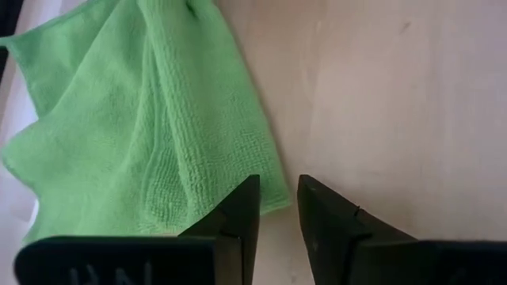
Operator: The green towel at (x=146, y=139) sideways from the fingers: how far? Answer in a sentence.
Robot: To line the gripper up with the green towel at (x=146, y=139), it needs to move 7.6 cm to the left.
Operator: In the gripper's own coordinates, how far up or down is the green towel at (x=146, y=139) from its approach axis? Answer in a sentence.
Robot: The up/down offset of the green towel at (x=146, y=139) from the tool axis, in the end effector's frame, is 0.5 cm up.
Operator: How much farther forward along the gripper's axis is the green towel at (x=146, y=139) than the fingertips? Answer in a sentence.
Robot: The approach-axis offset between the TCP and the green towel at (x=146, y=139) is 5.1 cm.
